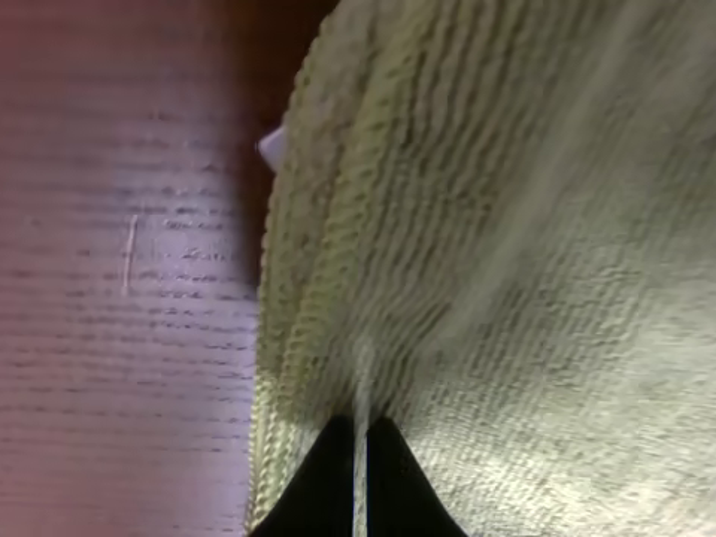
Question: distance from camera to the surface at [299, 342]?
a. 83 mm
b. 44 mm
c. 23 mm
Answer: a.

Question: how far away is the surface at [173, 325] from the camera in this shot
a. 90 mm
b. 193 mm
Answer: a.

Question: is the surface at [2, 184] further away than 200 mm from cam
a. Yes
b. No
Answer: b.

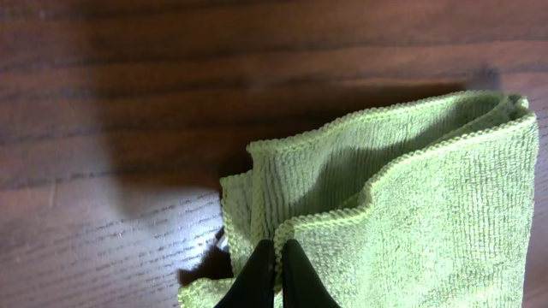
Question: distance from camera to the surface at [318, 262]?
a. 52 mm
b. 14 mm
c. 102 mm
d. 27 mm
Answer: c.

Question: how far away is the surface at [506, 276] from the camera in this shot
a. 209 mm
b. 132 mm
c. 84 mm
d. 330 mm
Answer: b.

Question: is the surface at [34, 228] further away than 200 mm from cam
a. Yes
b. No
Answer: b.

